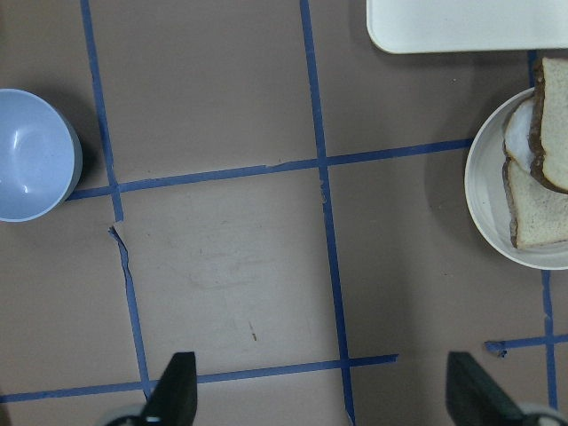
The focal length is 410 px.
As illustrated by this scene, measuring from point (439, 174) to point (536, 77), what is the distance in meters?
0.133

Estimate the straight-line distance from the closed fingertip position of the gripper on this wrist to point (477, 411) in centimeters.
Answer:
5.9

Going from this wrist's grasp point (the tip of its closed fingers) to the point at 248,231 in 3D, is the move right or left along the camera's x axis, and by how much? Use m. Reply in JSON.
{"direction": "left", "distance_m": 0.055}

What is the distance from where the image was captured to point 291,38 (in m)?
0.450

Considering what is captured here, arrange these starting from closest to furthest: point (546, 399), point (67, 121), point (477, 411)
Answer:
point (477, 411)
point (67, 121)
point (546, 399)

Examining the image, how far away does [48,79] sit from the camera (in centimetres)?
46.0

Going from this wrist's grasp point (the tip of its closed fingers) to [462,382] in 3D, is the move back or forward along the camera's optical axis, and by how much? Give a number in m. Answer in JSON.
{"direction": "back", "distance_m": 0.028}

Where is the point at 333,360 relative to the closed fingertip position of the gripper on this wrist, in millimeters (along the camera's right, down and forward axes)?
(43, 115, 324)

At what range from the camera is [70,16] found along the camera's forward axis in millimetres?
453

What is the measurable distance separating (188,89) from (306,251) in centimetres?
22.5

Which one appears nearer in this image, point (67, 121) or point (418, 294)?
point (67, 121)

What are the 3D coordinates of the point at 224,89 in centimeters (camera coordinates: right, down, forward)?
(-6.9, -13.9, 45.7)

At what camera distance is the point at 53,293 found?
0.484m

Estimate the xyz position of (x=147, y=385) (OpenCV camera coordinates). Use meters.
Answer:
(-0.166, 0.205, 0.493)

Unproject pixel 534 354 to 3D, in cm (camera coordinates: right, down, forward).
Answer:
(29.0, 16.3, 47.8)

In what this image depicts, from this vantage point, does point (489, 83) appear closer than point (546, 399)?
Yes

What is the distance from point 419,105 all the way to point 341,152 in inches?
3.92

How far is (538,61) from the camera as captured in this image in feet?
1.362

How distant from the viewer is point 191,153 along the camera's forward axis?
46.5 centimetres

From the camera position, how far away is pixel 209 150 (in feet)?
1.522

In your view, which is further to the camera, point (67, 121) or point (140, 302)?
point (140, 302)

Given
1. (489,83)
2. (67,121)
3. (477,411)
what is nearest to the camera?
(477,411)

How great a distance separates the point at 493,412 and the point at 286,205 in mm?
367

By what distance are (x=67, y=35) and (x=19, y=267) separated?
0.889 feet

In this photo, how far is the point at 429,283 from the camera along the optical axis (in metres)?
0.473

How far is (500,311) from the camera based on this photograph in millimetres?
475

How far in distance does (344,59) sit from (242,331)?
1.081 feet
